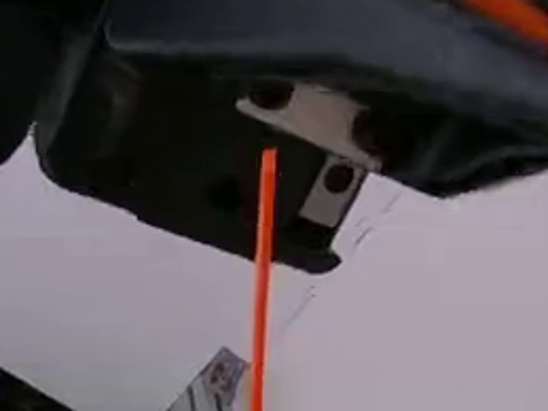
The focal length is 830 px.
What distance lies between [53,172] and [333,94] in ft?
0.151

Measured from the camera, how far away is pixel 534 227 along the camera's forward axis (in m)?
0.654

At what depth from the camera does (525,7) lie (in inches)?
2.93

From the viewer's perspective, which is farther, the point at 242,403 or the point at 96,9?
the point at 242,403

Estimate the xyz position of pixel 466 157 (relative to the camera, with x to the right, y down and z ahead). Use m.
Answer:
(0.028, -0.007, 0.125)

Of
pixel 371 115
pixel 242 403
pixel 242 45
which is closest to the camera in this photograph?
pixel 242 45

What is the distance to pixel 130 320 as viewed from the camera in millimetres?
858

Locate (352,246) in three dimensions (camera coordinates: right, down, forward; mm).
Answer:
(81, 44, 872)

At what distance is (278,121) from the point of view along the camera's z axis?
0.133 meters

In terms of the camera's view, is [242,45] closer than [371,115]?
Yes

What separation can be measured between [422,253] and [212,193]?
2.068 ft

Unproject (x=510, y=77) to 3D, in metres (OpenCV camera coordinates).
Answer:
(0.021, -0.011, 0.076)

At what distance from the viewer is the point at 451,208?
30.06 inches

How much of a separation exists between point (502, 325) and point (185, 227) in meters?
0.506

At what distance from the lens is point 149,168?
0.139 m

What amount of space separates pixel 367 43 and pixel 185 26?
32 mm

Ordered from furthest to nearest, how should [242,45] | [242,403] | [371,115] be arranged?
[242,403]
[371,115]
[242,45]

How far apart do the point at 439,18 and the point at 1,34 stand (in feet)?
0.490

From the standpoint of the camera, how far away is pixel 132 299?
0.852 metres

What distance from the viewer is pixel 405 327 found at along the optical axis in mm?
709

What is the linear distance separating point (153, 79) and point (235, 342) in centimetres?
77.0

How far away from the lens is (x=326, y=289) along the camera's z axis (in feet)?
2.833
